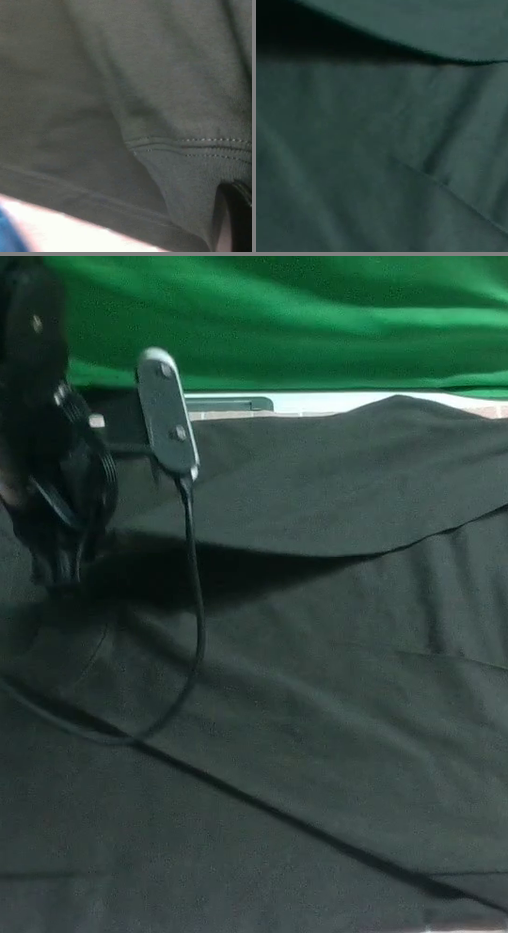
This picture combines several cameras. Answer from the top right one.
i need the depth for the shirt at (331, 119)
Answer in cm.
57.8
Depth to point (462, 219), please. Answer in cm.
52.1
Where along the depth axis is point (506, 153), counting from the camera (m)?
0.556
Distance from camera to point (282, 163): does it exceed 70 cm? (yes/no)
No.
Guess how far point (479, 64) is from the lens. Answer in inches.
24.1
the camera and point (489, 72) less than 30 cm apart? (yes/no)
No.
